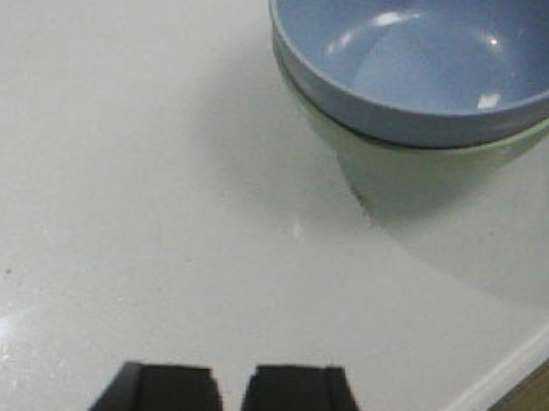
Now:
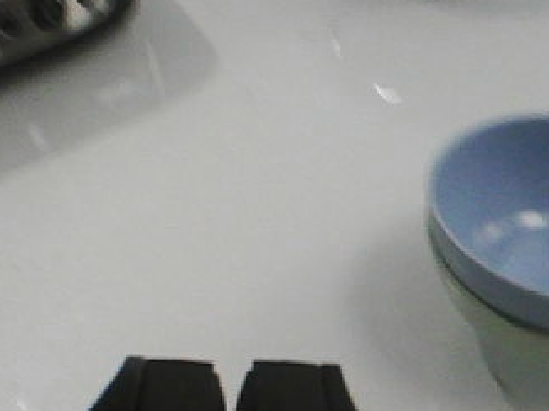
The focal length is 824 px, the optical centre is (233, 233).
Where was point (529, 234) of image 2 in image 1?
[387, 35]
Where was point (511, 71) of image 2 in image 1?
out of view
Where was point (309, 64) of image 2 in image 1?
out of view
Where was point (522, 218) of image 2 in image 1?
[379, 16]
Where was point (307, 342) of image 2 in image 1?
[159, 181]
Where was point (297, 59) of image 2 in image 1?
out of view
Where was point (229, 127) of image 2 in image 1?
out of view
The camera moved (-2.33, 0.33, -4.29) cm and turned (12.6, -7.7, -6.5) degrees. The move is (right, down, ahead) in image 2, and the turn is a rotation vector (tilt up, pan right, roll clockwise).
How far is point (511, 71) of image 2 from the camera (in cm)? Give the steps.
Match in image 1: out of view, so can't triangulate
Estimated depth: about 56.0 cm
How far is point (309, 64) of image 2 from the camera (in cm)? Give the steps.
Match in image 1: out of view, so can't triangulate
Estimated depth: about 60.1 cm
